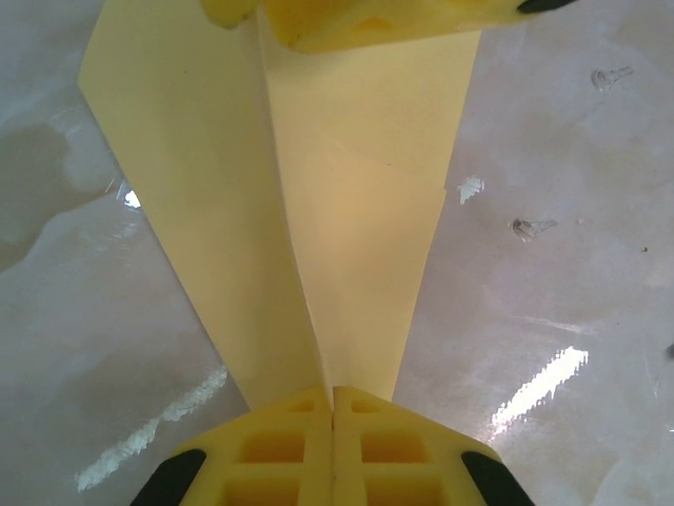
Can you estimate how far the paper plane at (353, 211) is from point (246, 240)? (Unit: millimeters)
28 millimeters
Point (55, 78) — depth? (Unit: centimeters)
10.1 centimeters
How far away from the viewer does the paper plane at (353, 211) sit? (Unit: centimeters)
10.5 centimeters
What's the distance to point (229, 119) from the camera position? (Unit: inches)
4.1 inches
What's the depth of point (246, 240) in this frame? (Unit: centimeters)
10.1 centimeters
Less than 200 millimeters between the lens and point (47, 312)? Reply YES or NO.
YES
